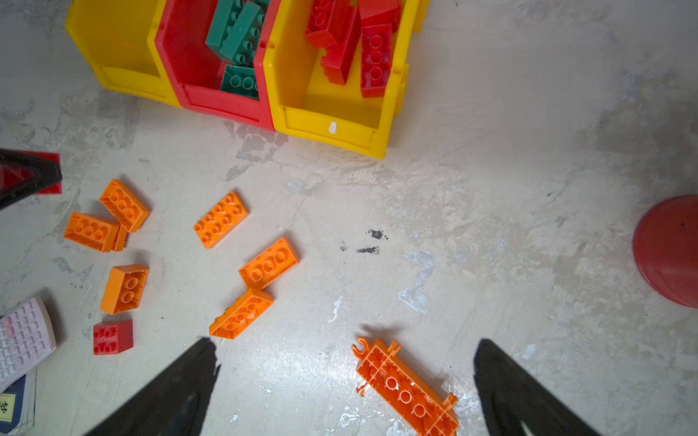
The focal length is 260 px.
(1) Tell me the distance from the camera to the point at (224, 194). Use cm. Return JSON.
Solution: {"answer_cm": 31.8}
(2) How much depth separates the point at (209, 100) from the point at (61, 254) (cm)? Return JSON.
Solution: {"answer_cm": 7.1}
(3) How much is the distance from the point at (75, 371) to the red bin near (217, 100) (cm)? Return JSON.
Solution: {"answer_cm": 37.5}
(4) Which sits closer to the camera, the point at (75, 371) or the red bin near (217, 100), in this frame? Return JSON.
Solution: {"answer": "red bin near (217, 100)"}
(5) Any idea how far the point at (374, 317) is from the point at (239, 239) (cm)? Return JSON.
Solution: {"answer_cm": 17.5}
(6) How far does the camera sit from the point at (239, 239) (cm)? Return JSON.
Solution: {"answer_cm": 31.1}
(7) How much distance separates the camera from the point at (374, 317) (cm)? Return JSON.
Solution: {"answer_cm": 28.0}
